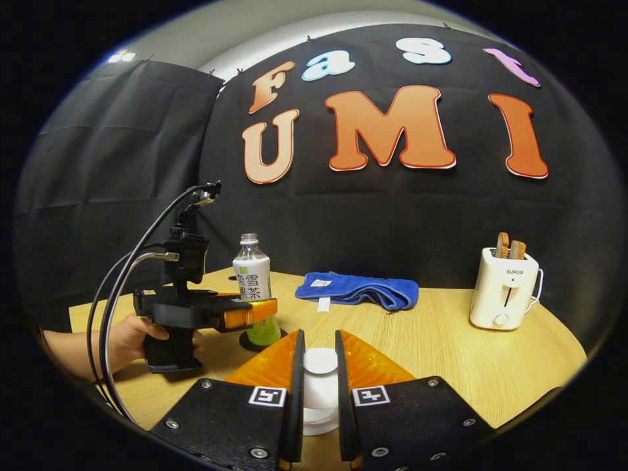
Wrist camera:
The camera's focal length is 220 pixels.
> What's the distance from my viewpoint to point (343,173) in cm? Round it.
Close to 59 cm.
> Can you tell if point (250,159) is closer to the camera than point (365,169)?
No
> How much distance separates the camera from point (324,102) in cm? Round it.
Roughly 59 cm.
